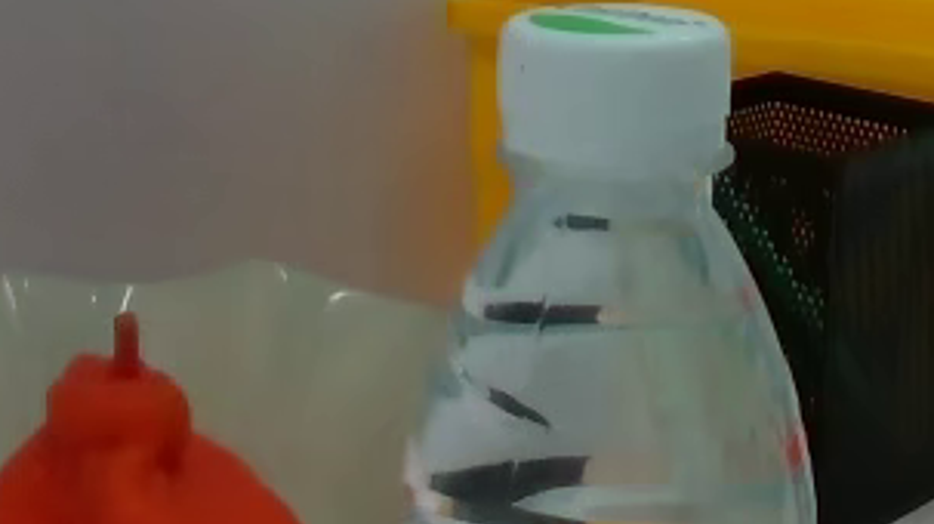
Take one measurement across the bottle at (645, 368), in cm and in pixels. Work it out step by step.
Actual span ≈ 4.8 cm
Opposite edges: (442, 368), (784, 368)
Span in the image = 784 - 442 = 342 px
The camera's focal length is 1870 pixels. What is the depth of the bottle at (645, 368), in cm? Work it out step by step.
Distance from the camera = focal length × actual span / span in the image = 1870 × 4.8 / 342 = 26.2 cm
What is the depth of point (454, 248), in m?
0.681
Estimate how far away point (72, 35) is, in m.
0.537
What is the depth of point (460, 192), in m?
0.679
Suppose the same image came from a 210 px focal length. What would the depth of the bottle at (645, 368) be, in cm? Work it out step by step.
Distance from the camera = focal length × actual span / span in the image = 210 × 4.8 / 342 = 2.9 cm
